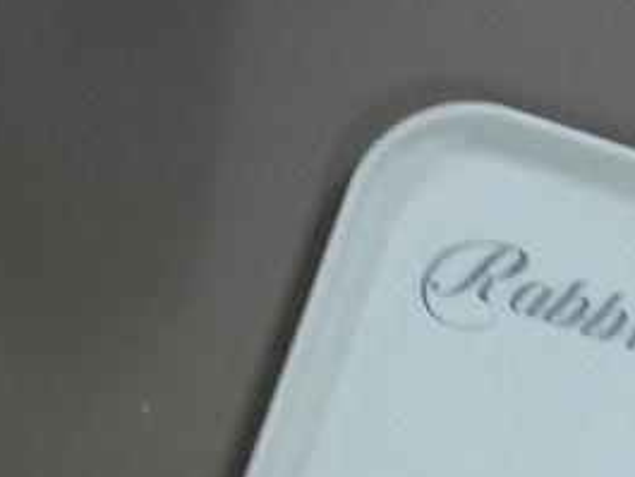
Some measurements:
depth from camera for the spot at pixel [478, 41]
13 in
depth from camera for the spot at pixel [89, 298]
13 in
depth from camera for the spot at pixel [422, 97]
13 in
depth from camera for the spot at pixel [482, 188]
13 in
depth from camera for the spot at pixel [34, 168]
13 in
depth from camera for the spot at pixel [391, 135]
12 in
